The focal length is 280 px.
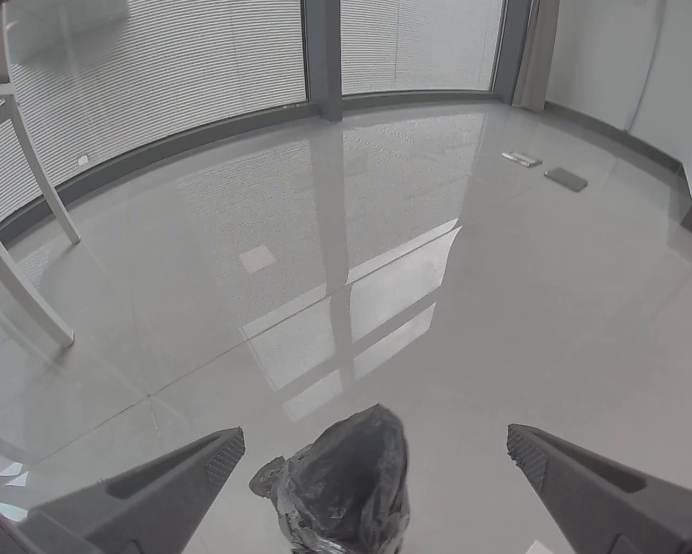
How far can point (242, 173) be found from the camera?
72.0 centimetres

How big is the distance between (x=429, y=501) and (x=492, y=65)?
92.92 inches

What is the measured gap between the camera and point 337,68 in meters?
0.957

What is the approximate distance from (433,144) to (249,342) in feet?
2.766

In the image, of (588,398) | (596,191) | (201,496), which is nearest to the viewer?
(201,496)

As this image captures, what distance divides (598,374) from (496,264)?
0.755 feet

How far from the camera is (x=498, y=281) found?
39.4cm

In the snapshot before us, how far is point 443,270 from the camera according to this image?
41.7cm

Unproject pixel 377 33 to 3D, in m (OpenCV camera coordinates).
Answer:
(0.119, -1.131, 1.060)

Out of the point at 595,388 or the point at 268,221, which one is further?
the point at 268,221

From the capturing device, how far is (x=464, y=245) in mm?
461

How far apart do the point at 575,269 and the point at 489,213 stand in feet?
0.690

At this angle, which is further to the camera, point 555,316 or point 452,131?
point 452,131

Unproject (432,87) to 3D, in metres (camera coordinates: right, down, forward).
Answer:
(0.479, -1.107, 1.408)

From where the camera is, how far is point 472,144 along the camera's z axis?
34.62 inches

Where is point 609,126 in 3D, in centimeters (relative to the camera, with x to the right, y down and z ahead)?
(179.7, -109.4, 131.6)

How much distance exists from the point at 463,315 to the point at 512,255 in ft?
0.595

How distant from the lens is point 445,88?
146.0cm

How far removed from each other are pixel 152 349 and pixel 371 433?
373mm

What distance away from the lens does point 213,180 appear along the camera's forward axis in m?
0.707

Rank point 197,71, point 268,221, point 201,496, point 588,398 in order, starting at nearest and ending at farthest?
point 201,496 < point 588,398 < point 268,221 < point 197,71

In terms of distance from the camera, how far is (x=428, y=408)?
0.869ft

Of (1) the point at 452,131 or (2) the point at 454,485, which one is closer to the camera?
(2) the point at 454,485
